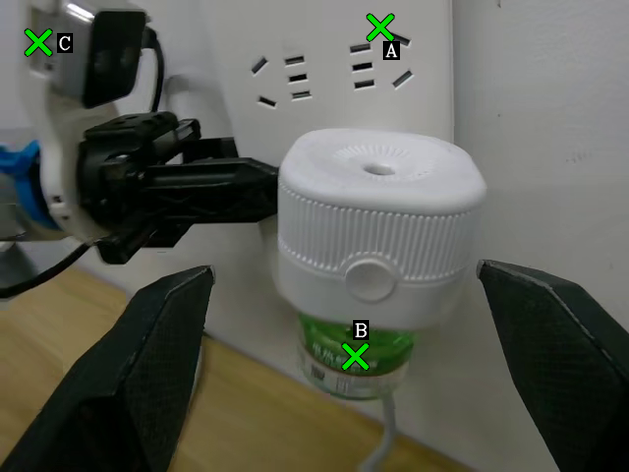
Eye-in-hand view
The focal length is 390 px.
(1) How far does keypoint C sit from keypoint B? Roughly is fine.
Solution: 165mm
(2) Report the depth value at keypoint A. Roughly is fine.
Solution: 135mm
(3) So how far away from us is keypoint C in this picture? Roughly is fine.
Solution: 138mm
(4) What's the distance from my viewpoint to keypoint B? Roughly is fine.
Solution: 145mm
